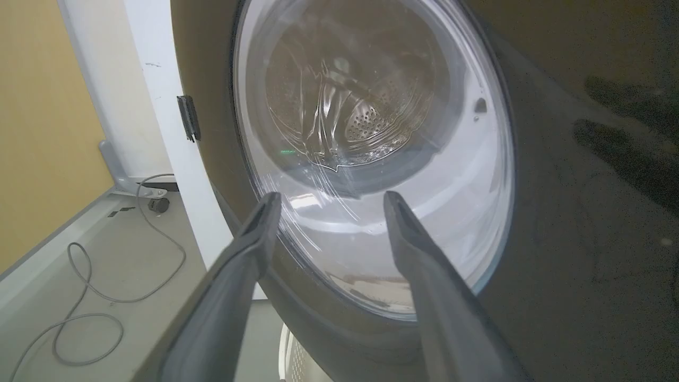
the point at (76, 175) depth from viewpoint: 79.9 centimetres
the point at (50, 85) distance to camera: 70.3 centimetres
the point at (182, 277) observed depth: 70.1 centimetres
